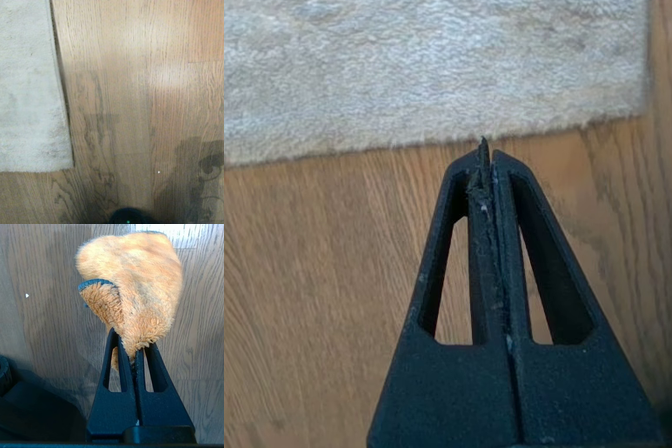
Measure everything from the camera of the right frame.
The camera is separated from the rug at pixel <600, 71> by 41.6 centimeters.
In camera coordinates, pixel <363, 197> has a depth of 48.7 centimeters.
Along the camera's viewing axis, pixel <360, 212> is 49.3 centimeters out.
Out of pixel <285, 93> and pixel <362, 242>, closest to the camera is pixel <285, 93>.
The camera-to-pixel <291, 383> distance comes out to 57.9 centimeters.
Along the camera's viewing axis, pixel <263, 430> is 60.7 centimeters out.
